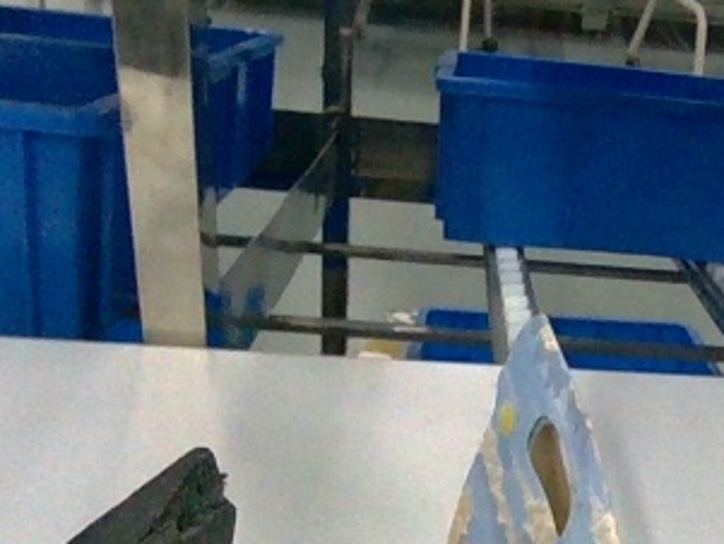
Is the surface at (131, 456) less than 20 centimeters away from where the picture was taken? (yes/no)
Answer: no
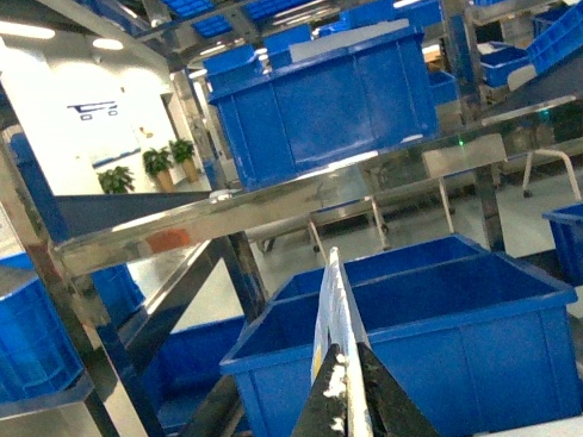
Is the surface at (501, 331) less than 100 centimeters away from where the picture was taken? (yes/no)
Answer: yes
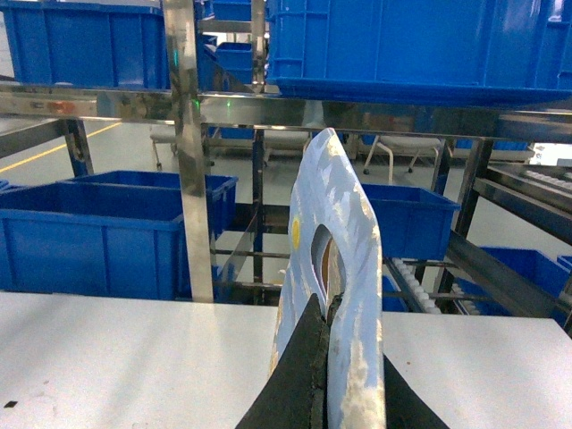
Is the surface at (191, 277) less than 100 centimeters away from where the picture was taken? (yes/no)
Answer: yes
